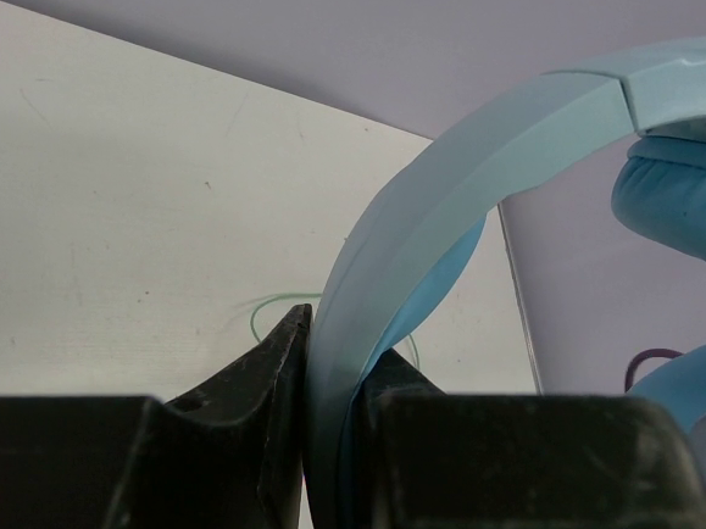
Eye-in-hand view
Please report the distance between the lens and the earcup at <689, 199>. (Unit: metres) Tell me briefly.
Answer:
The earcup at <689, 199> is at a depth of 0.101 m.
How far away from the viewer does the point at <73, 92> sit? (Unit: metres) Tell me briefly.
Answer:
The distance between the lens and the point at <73, 92> is 0.509 m.
How far does the headband at <457, 174> lie from the point of view of this shot? (Unit: metres) Tell me briefly.
Answer:
Seen from the camera, the headband at <457, 174> lies at a depth of 0.081 m.
